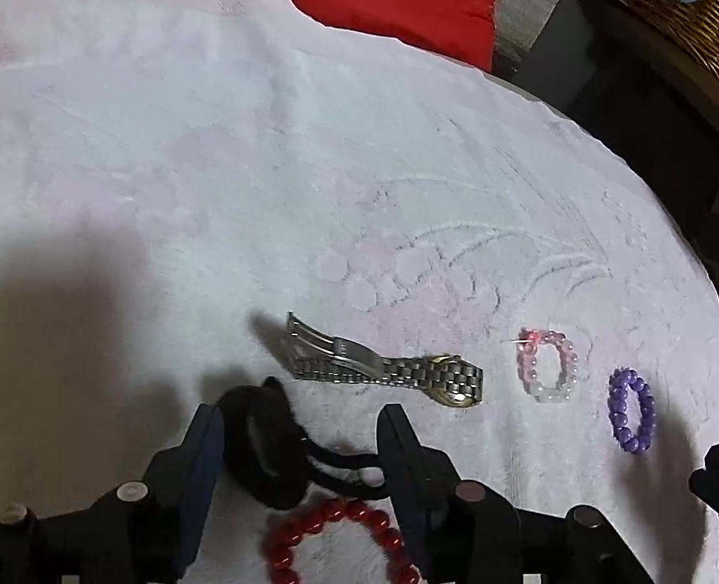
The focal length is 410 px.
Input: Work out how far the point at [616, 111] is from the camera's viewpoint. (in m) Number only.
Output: 0.871
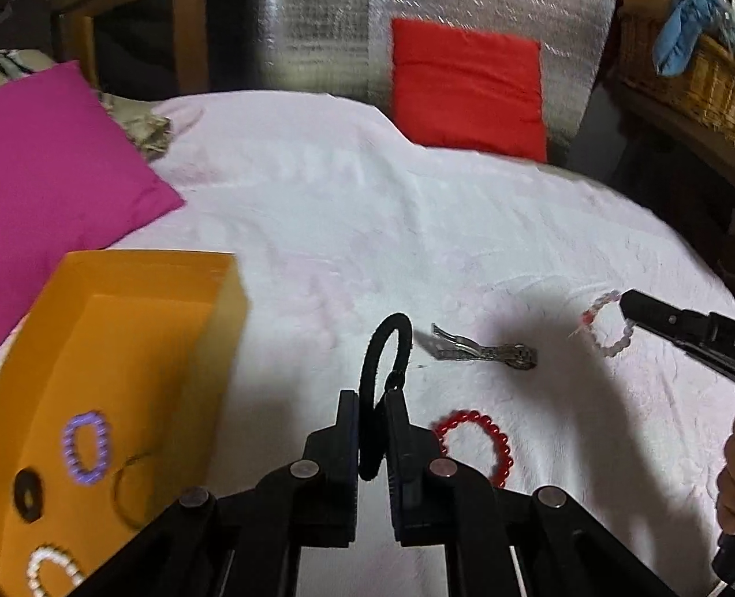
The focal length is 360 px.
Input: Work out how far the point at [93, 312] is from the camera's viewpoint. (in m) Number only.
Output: 0.280
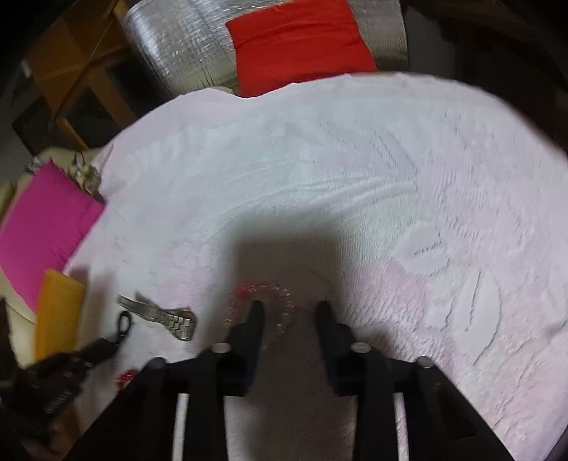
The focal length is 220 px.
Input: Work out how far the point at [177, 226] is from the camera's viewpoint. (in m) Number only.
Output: 0.210
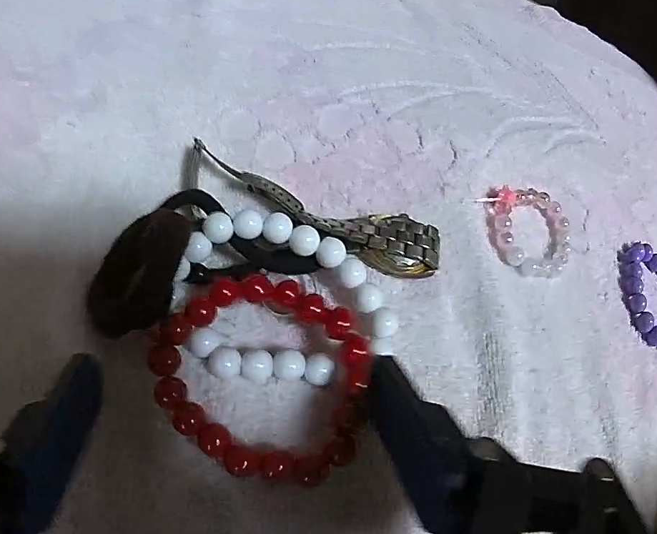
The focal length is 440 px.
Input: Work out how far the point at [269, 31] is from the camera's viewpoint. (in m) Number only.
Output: 0.231
